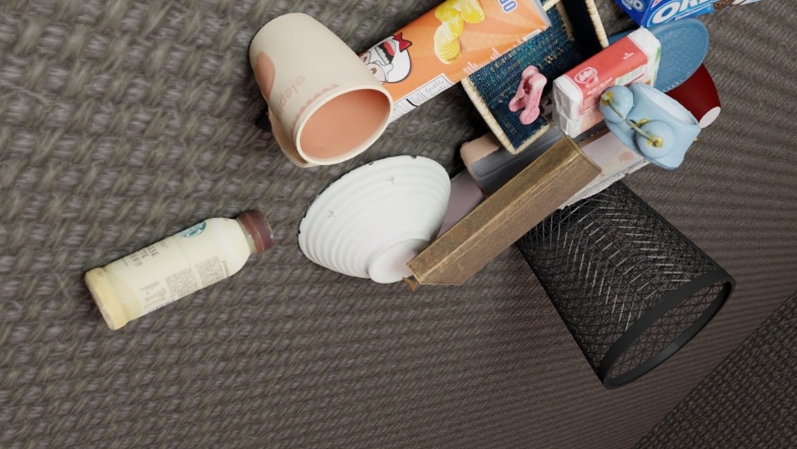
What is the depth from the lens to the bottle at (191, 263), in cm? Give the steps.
Opposite edges: (96, 304), (268, 223)
Real size across the line of sight ≈ 17.2 cm
Apparent size = sqrt((268 - 96)^2 + (304 - 223)^2) = 190 px
Focal length ≈ 930 px
Depth = focal length * real size / apparent size = 930 * 17.2 / 190 = 84.2 cm
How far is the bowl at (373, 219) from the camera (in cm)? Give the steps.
Opposite edges: (301, 220), (442, 220)
Real size across the line of sight ≈ 15.1 cm
Apparent size = 442 - 301 = 141 px
Depth = focal length * real size / apparent size = 930 * 15.1 / 141 = 99.6 cm
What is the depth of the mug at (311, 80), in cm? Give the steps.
Opposite edges: (263, 25), (358, 155)
Real size across the line of sight ≈ 12.7 cm
Apparent size = sqrt((358 - 263)^2 + (155 - 25)^2) = 161 px
Depth = focal length * real size / apparent size = 930 * 12.7 / 161 = 73.4 cm
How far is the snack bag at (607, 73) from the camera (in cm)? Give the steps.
Opposite edges: (552, 115), (660, 47)
Real size across the line of sight ≈ 12.7 cm
Apparent size = sqrt((660 - 552)^2 + (115 - 47)^2) = 128 px
Depth = focal length * real size / apparent size = 930 * 12.7 / 128 = 92.3 cm
